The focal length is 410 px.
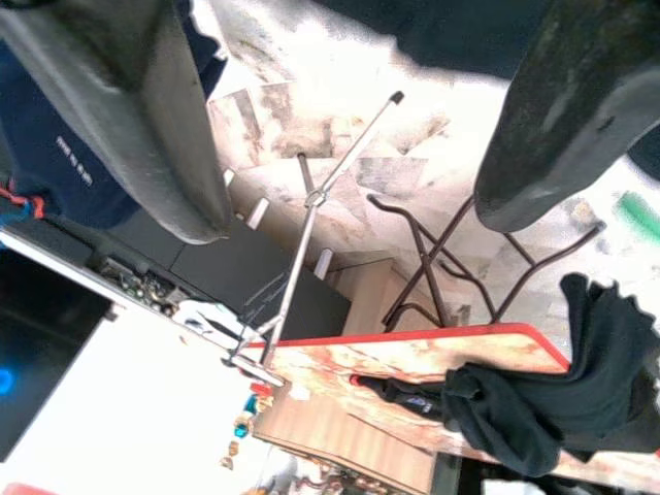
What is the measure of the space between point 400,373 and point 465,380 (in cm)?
23.8

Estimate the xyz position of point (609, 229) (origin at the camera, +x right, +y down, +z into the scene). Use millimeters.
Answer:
(848, -76, 1205)

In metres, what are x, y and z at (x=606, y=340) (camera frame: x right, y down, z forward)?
(0.447, 0.138, 0.642)

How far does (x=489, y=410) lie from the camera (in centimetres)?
64.5

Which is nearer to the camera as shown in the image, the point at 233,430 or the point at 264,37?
the point at 264,37

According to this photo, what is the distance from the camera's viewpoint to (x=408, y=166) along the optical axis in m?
1.23

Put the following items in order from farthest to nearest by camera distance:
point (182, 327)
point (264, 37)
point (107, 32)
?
point (264, 37) → point (182, 327) → point (107, 32)

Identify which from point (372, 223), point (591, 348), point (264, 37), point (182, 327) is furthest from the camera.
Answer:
point (372, 223)

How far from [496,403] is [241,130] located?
109.9 centimetres

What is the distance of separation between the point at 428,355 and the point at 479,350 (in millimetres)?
106

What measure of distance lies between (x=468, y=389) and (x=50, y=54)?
0.68 m

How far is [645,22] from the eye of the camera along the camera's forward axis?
7.4cm

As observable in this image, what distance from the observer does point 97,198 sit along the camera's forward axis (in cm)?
73.5

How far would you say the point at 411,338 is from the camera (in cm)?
70.8

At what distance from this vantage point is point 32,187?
2.071 feet

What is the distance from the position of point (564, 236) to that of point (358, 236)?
716 mm

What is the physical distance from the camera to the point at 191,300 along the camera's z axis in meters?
1.31

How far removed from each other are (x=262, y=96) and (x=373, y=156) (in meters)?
0.38

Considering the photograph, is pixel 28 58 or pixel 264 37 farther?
pixel 264 37

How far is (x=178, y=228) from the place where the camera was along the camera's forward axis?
0.09 m

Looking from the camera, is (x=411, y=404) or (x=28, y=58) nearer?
(x=28, y=58)

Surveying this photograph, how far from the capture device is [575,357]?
63.8 cm

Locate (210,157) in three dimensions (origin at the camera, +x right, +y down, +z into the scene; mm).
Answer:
(-24, -20, 83)
